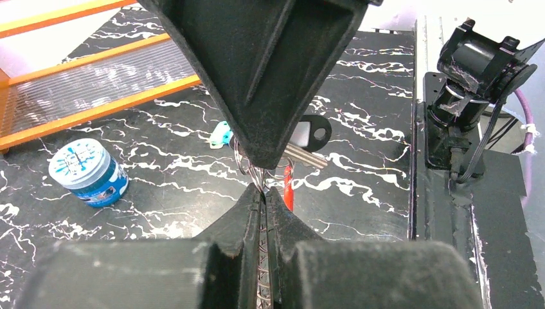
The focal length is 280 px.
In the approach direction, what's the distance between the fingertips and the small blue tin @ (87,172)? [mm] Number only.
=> 110
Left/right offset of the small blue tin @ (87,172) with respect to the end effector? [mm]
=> 207 left
